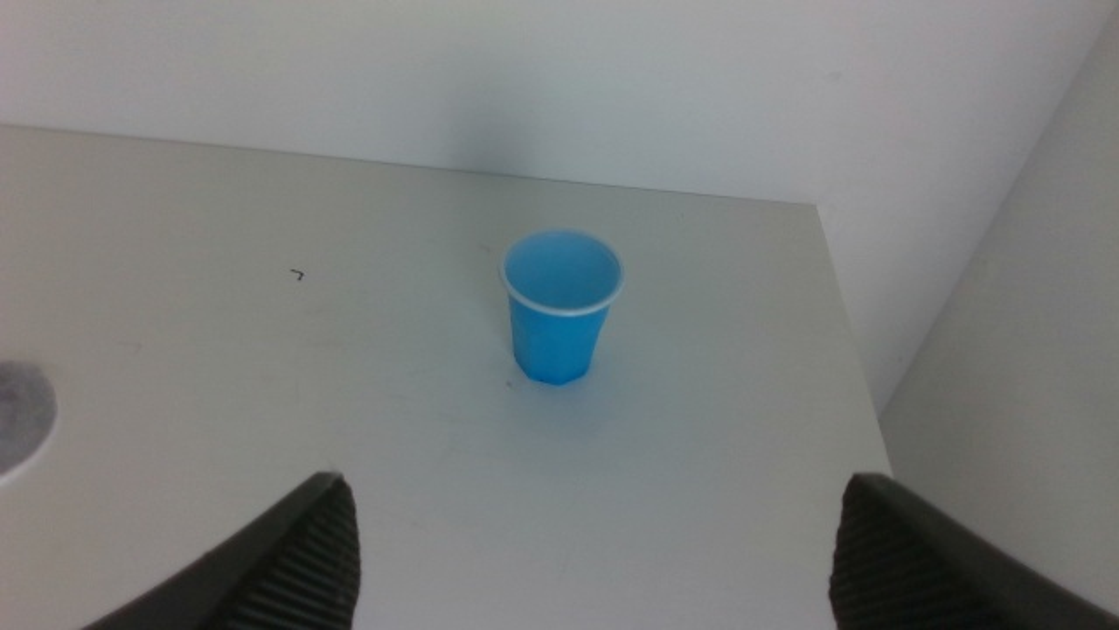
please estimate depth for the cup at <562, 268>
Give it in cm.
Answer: 46.5 cm.
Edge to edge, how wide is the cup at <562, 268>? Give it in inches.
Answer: 2.3 in.
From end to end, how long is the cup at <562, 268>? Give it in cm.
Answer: 8.9 cm.
